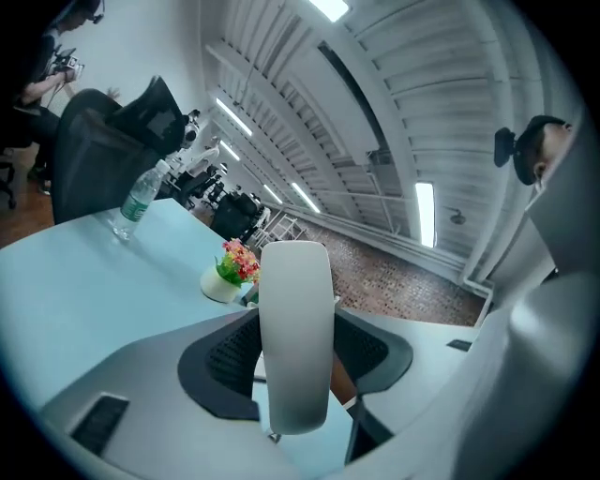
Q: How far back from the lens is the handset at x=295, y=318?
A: The camera is 84 millimetres from the handset at x=295, y=318.
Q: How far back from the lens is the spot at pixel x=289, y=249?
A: The camera is 99 millimetres from the spot at pixel x=289, y=249.
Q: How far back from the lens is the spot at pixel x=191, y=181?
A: The camera is 1691 millimetres from the spot at pixel x=191, y=181.
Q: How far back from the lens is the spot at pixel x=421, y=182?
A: The camera is 1197 millimetres from the spot at pixel x=421, y=182.
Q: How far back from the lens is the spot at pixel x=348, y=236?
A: The camera is 4115 millimetres from the spot at pixel x=348, y=236.
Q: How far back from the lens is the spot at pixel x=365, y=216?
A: The camera is 3730 millimetres from the spot at pixel x=365, y=216.
